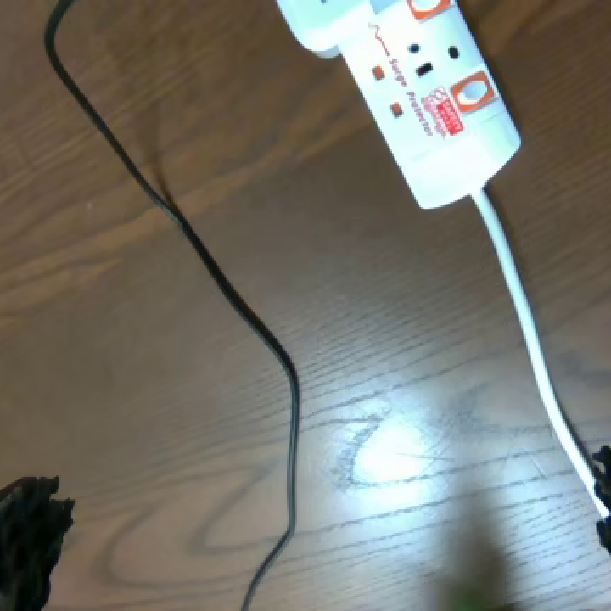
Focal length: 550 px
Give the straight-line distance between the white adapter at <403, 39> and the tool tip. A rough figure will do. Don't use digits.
twenty-seven centimetres
